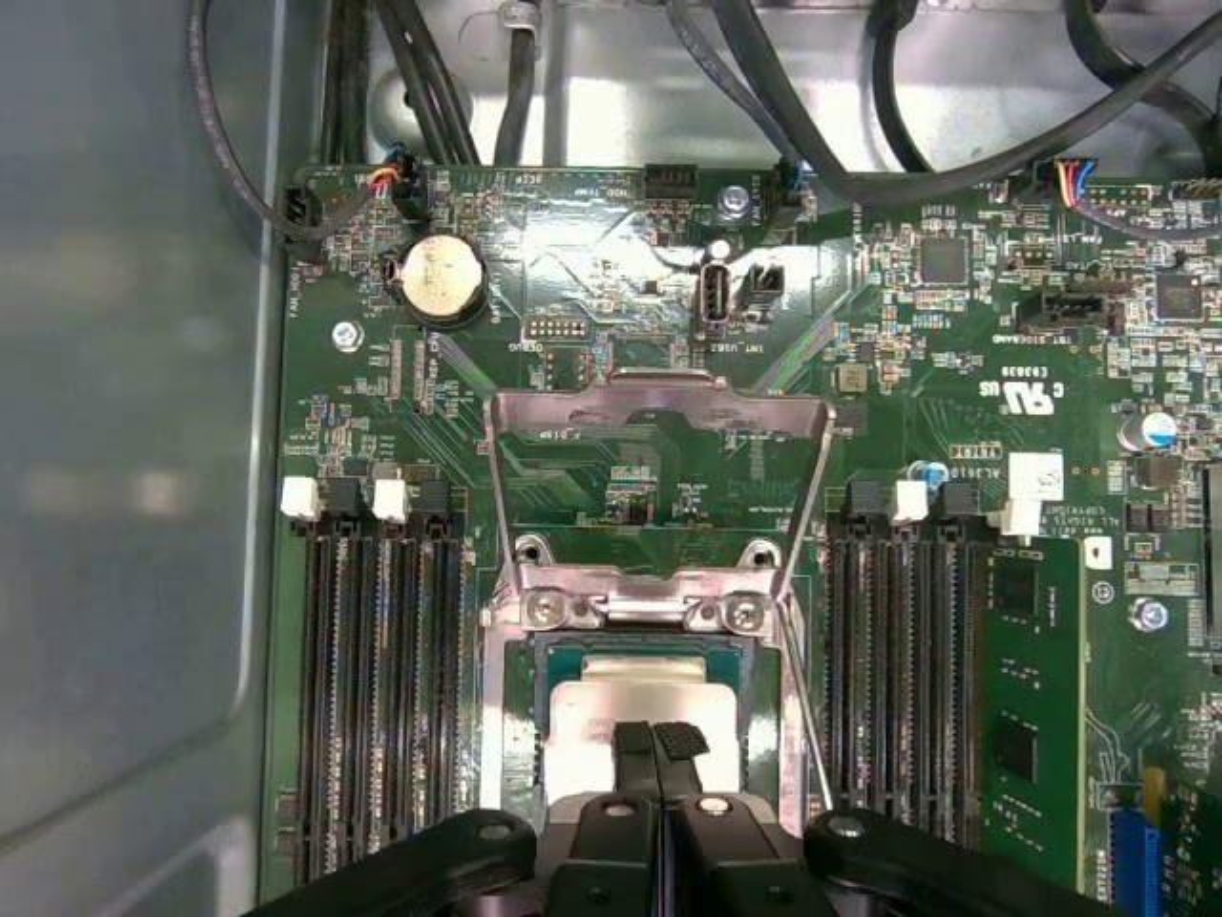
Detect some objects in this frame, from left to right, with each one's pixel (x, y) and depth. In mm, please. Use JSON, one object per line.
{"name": "black cable", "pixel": [201, 81], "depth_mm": 147}
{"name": "black memory slot", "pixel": [312, 767], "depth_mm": 179}
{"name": "black cable", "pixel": [356, 29], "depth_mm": 206}
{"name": "black memory slot", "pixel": [365, 621], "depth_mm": 180}
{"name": "black memory slot", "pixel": [400, 575], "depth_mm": 180}
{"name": "black cable", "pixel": [421, 98], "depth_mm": 199}
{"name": "black cable", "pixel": [426, 52], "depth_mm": 198}
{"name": "cylindrical capacitor", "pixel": [440, 279], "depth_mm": 181}
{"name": "black memory slot", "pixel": [442, 556], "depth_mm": 181}
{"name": "black cable", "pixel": [522, 60], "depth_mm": 205}
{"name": "black cable", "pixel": [709, 65], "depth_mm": 135}
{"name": "black cable", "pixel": [751, 46], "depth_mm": 136}
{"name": "black memory slot", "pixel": [839, 585], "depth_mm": 180}
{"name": "black cable", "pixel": [917, 163], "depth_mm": 191}
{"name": "cylindrical capacitor", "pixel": [934, 474], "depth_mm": 174}
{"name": "green motherboard", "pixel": [970, 442], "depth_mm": 183}
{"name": "black cable", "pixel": [1085, 209], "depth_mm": 185}
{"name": "cylindrical capacitor", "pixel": [1140, 432], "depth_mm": 178}
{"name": "black memory slot", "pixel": [1213, 472], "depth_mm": 179}

